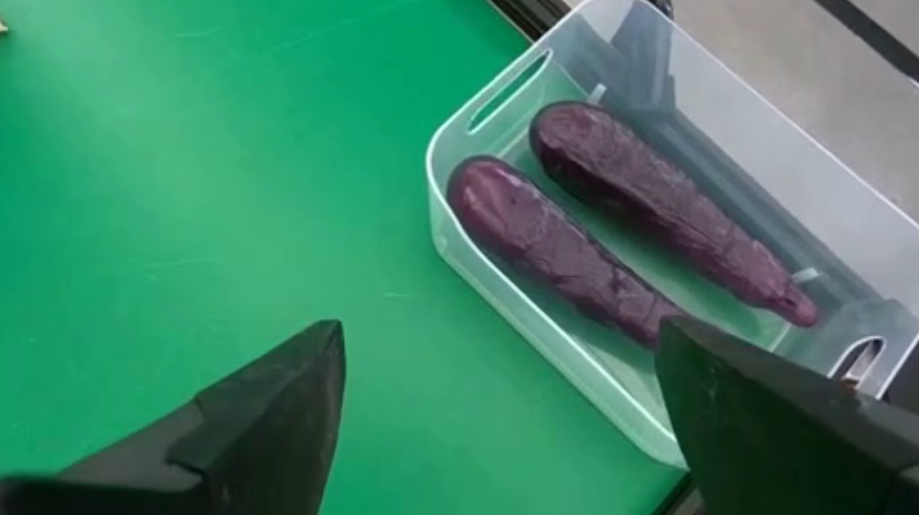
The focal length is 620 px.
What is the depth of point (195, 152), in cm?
32.3
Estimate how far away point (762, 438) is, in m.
0.076
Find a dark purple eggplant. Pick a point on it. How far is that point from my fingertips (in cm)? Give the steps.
Where the fingertips would meet: at (492, 352), depth ≈ 10.9 cm
Dark purple eggplant: at (596, 158), depth ≈ 29.9 cm
Ahead = object depth - fingertip depth = 29.9 - 10.9 = 19.0 cm
Right of the fingertips ≈ 6.9 cm
Down from the fingertips ≈ -6.2 cm
Straight-line distance = √(ahead² + right² + down²) = √(19.0² + 6.9² + (-6.2)²) = 21.1 cm
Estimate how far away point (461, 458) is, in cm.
29.1
